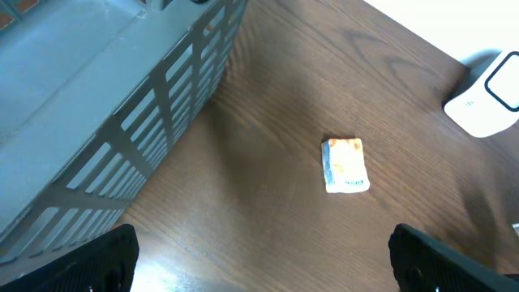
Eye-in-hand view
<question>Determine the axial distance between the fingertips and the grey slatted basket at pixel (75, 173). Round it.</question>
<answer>3 cm.</answer>
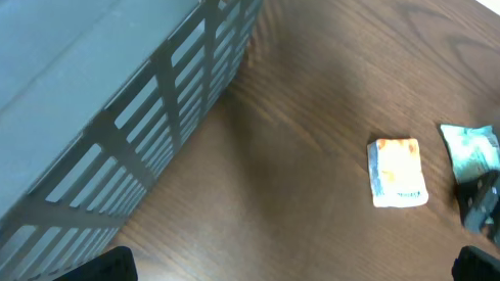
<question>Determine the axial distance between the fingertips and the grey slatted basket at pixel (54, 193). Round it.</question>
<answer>4 cm.</answer>
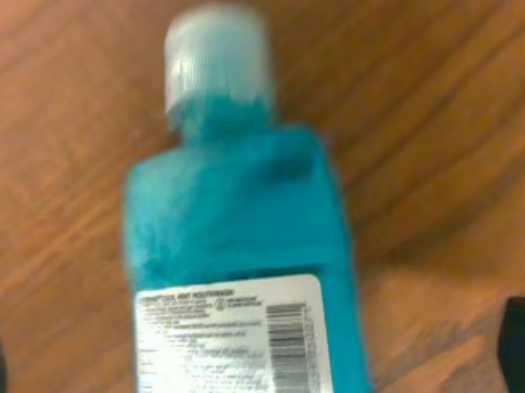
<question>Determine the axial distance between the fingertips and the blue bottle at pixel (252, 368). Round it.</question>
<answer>3 cm.</answer>
